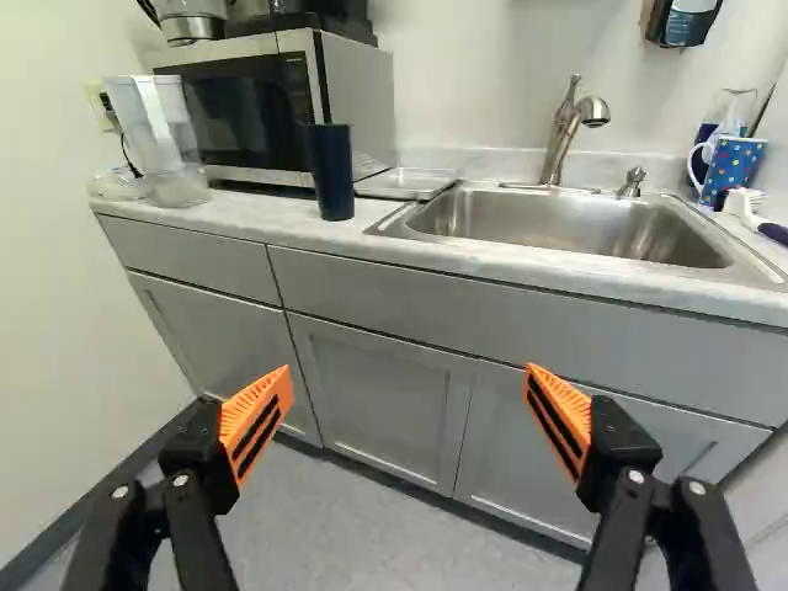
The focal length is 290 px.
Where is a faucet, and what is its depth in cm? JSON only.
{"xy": [589, 111], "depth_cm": 56.0}
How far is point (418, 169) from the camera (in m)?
0.983
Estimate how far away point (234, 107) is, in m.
0.694
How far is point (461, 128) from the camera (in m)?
0.908
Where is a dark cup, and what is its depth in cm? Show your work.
Position in the image: (329, 140)
Edge pixels: (312, 174), (353, 170)
Size in the image = √((353 - 312)² + (174 - 170)²) = 41 px
Real size ≈ 7.7 cm
Distance from the camera = focal length × real size / size in the image = 290 × 7.7 / 41 = 54.5 cm
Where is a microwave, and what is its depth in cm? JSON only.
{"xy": [255, 89], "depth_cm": 64.2}
